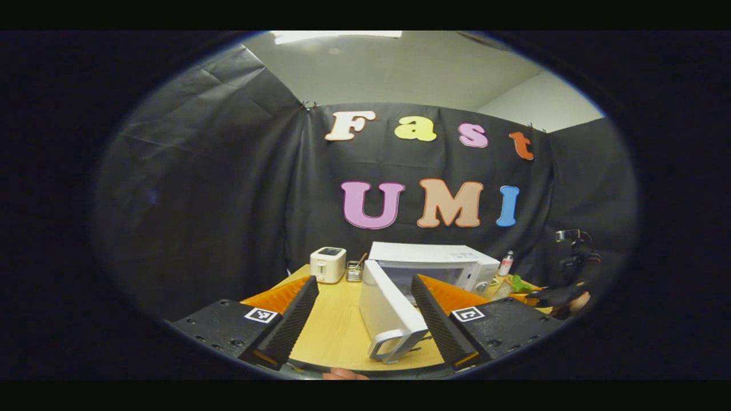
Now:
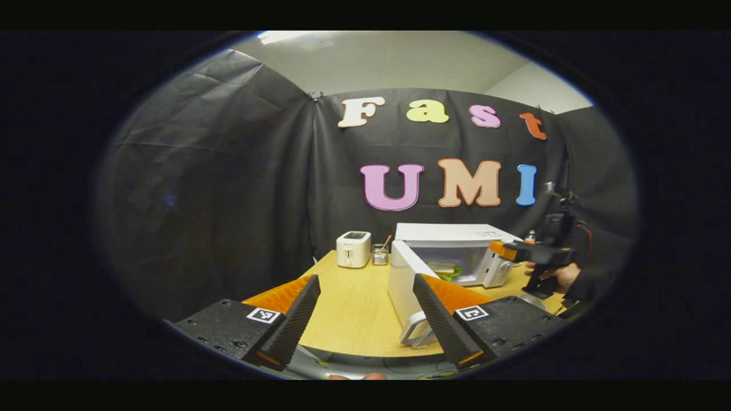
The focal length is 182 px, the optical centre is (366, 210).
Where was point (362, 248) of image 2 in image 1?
[336, 264]
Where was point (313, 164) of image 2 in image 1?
[295, 175]
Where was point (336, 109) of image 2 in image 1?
[326, 120]
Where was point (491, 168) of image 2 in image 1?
[473, 189]
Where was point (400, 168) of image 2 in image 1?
[381, 186]
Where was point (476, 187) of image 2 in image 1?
[456, 208]
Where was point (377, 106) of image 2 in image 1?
[367, 120]
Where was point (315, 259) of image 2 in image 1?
[289, 271]
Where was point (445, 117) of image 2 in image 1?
[433, 136]
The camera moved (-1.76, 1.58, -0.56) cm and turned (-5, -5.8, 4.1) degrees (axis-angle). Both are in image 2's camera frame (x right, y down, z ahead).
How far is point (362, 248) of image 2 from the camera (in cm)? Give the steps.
Same point in image 1: (336, 264)
Lens distortion: too large to triangulate
Depth ≈ 70.9 cm
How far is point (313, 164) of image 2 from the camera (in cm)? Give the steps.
Same point in image 1: (295, 175)
Lens distortion: too large to triangulate
Depth ≈ 89.7 cm
